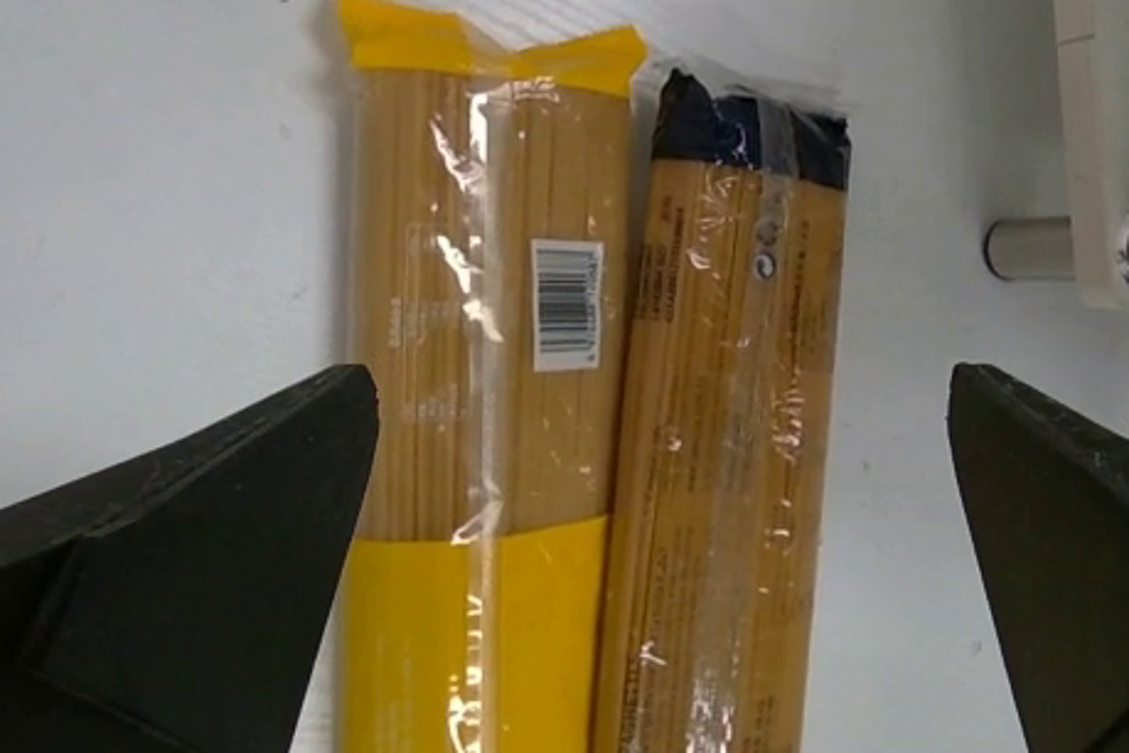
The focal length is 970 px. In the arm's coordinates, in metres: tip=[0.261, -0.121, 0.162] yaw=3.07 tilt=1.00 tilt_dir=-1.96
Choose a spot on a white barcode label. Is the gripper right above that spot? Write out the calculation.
White barcode label: at (569, 266)
Where the gripper would land: (470, 354)
Offset right in the picture ~ 0.030 m
Offset up in the picture ~ 0.024 m
Picture right, in the arm's axes = (cos(yaw), sin(yaw)) = (cos(3.07), sin(3.07)) = (-0.997, 0.072)
Picture up, in the arm's axes = (-sin(yaw), cos(yaw)) = (-0.072, -0.997)
Move = offset right * picture right + offset up * picture up = 0.030 * (-0.997, 0.072) + 0.024 * (-0.072, -0.997) = (-0.032, -0.022) m
New position = tip + move = (0.261, -0.121) + (-0.032, -0.022) = (0.229, -0.143) m
Length of the move = sqrt((-0.032)**2 + (-0.022)**2) = 0.039 m
Lined up (within 0.02 m)? 0.039 >= 0.02, so no
